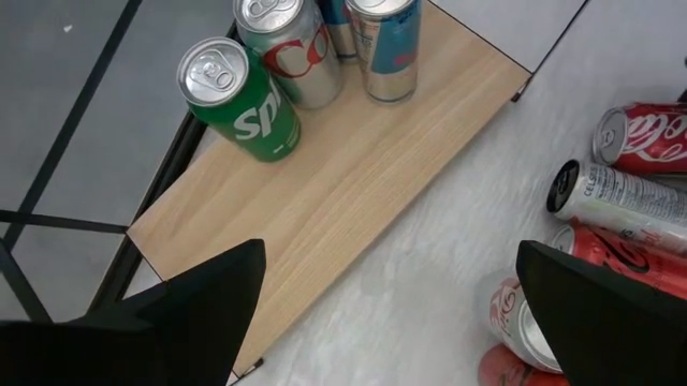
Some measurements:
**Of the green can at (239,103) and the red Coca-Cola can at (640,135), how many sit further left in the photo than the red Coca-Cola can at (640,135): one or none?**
one

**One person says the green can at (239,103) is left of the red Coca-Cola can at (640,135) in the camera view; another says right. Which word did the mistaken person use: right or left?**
right

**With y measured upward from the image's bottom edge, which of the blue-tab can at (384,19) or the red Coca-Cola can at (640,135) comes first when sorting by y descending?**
the blue-tab can

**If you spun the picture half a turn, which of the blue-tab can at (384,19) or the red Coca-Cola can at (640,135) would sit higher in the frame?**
the red Coca-Cola can

